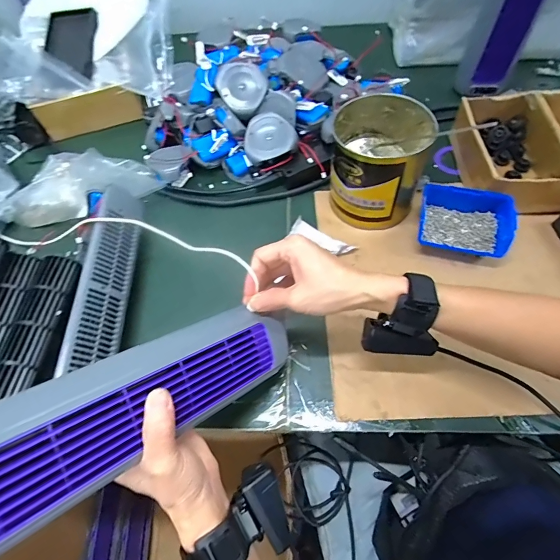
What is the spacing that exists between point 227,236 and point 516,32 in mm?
516

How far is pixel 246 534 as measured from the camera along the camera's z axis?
309 mm

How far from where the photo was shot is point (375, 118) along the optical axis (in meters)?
0.492

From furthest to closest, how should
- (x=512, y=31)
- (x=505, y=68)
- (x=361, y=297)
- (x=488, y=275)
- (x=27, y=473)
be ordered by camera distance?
(x=505, y=68) > (x=512, y=31) > (x=488, y=275) > (x=361, y=297) > (x=27, y=473)

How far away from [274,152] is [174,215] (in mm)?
180

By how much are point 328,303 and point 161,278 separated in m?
0.263

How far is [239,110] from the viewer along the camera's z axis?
0.541 meters

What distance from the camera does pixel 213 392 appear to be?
32.2 cm

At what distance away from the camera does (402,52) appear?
0.667 m

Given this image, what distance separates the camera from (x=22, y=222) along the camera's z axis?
54.1cm

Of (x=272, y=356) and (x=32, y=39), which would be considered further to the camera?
(x=32, y=39)

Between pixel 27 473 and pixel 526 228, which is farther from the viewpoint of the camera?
pixel 526 228

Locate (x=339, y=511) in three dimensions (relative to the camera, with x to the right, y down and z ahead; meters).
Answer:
(0.084, 0.325, 0.509)

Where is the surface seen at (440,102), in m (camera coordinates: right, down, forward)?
(0.302, -0.335, 0.682)

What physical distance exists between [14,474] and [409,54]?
817mm

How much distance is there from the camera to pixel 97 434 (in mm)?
248

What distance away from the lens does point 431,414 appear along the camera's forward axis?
15.29 inches

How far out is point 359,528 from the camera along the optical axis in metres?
0.480

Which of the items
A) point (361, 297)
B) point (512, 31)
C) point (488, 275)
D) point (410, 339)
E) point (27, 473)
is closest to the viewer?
point (27, 473)

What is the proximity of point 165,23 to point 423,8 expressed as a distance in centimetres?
45.4

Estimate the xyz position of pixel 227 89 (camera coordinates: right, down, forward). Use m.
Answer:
(-0.079, -0.285, 0.542)

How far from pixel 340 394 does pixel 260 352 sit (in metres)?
0.110

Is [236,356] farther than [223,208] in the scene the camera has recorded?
No
